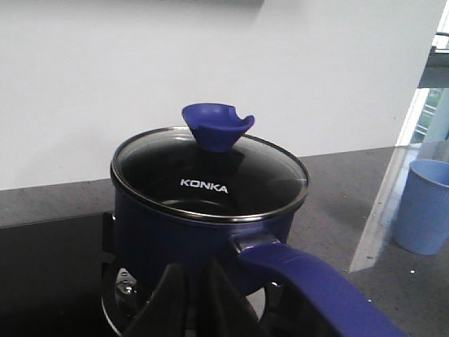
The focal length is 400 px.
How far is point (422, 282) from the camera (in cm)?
46.4
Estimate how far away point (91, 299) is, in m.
0.395
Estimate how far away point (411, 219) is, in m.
0.506
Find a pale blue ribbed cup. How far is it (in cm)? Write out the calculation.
Pixel: (425, 223)
Endpoints: (417, 253), (441, 161)
Span in the image = sqrt((441 - 417)**2 + (253 - 161)**2) = 95 px
Actual span ~ 12.3 cm
Distance from the camera = focal length * actual span / span in the image = 400 * 12.3 / 95 = 51.8 cm
